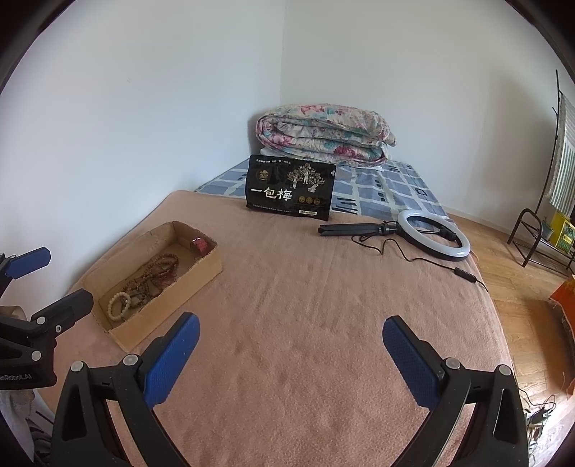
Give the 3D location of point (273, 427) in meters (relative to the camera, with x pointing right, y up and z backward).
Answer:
(-0.019, -0.215, -0.203)

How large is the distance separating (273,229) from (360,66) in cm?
141.9

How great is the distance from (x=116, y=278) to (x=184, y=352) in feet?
1.322

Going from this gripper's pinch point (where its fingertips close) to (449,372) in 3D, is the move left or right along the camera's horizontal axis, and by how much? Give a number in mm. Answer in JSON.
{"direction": "right", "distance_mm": 59}

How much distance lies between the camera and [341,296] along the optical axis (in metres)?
0.381

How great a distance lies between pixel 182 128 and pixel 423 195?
105.0cm

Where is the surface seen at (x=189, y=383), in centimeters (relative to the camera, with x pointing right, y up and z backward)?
(-13.6, -18.3, -23.9)

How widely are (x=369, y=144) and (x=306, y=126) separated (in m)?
0.341

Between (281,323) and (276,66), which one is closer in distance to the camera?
(281,323)

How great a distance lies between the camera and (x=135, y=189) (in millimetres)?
517

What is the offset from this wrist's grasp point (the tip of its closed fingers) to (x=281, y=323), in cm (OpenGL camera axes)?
(-1.3, -7.9, -20.3)

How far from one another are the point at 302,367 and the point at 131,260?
1.287ft

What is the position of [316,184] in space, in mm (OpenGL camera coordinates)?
(71, 168, -558)

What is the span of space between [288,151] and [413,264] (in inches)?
36.29

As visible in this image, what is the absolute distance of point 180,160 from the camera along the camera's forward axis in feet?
2.214

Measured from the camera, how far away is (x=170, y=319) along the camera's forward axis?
32.1 cm

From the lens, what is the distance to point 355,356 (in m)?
0.285

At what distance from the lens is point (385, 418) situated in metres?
0.205

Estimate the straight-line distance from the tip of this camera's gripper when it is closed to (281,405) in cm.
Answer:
18.7

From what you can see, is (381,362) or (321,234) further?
(321,234)

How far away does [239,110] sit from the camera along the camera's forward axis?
937 millimetres

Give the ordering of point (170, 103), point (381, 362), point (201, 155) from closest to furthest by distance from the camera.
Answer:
point (381, 362) → point (170, 103) → point (201, 155)

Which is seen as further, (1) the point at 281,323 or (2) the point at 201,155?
(2) the point at 201,155

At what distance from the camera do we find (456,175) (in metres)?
1.290

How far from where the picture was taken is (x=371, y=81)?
1.117 metres

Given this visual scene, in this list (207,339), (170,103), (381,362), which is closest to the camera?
(381,362)

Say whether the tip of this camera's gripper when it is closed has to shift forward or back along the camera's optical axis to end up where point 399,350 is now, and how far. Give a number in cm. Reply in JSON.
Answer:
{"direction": "back", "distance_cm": 4.3}
